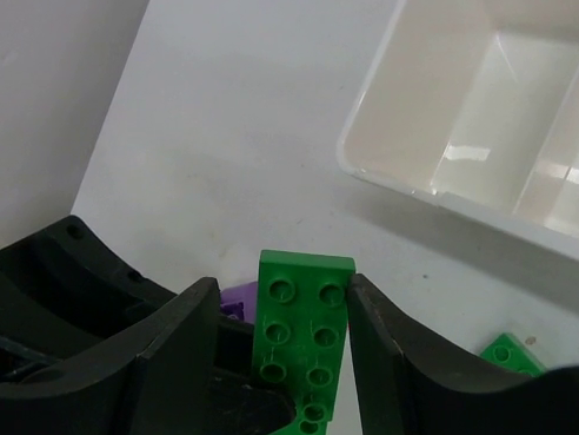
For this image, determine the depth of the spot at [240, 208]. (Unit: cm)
40.8 centimeters
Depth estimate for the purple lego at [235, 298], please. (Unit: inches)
14.3 inches
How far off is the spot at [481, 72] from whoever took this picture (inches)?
11.7 inches
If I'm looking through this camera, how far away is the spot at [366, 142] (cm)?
25.1 centimeters
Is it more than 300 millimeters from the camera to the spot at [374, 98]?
no
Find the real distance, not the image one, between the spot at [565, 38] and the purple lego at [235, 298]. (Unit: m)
0.280 meters
